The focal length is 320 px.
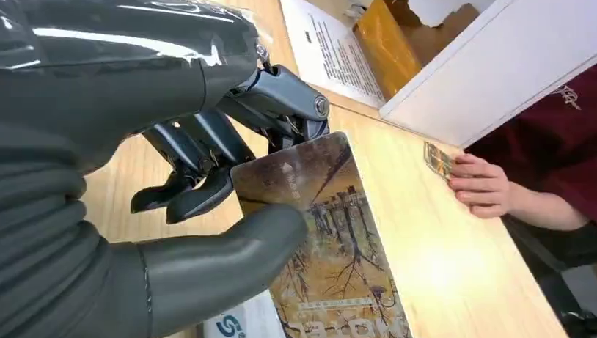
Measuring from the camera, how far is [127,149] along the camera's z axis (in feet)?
0.696

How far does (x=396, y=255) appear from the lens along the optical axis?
29.2 cm

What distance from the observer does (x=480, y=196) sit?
0.414 metres

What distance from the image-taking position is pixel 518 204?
0.450 metres
